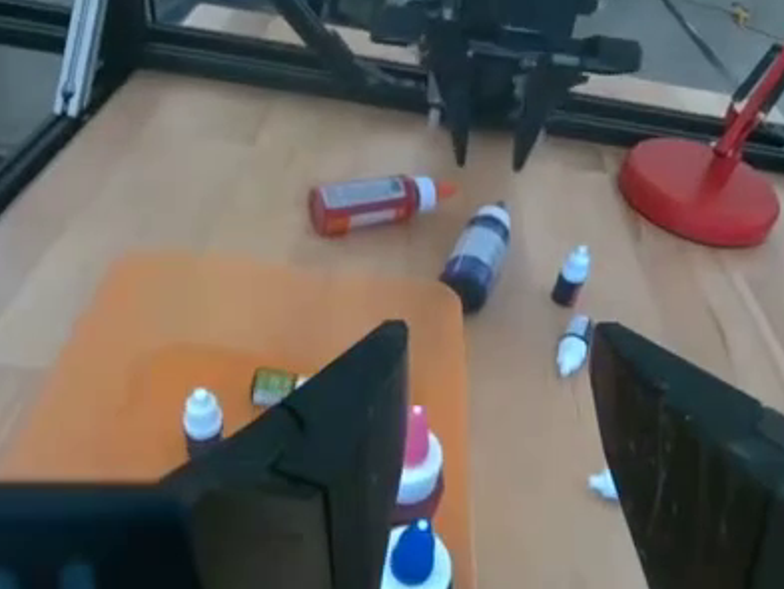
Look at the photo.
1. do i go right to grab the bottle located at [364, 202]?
No
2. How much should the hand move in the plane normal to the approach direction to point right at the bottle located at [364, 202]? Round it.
Go 0.07 metres left and 0.08 metres down.
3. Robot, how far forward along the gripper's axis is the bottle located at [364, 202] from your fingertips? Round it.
Estimated 0.36 metres.
